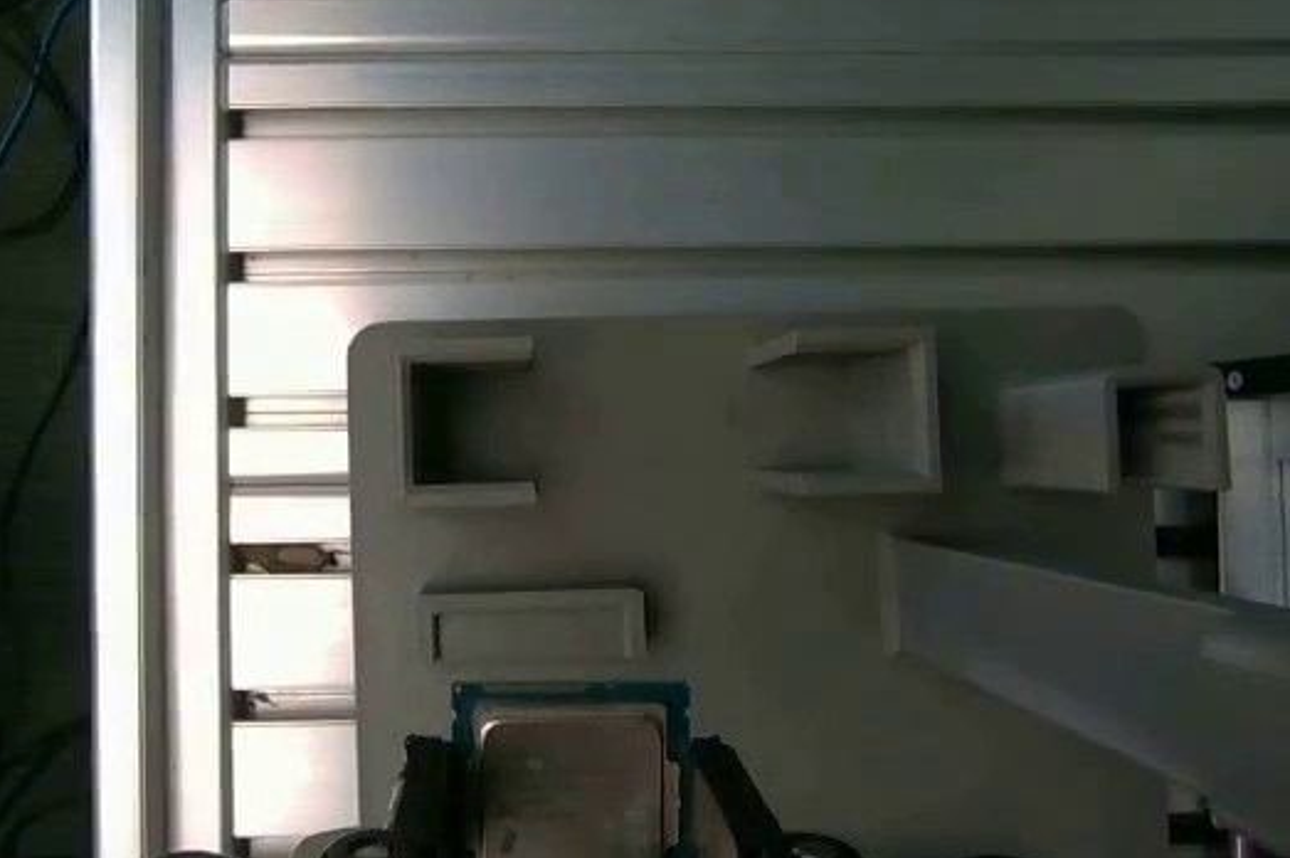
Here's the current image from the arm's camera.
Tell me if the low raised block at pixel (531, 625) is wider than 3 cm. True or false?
False.
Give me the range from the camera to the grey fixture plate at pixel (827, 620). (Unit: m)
About 0.261 m from the camera.
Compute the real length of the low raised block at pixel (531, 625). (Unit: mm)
56 mm, roughly.
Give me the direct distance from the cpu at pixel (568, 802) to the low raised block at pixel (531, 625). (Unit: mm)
roughly 99 mm
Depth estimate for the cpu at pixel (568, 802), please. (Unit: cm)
I'd estimate 15.2 cm.
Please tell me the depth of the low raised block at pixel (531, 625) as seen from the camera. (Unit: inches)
It's 9.9 in away.
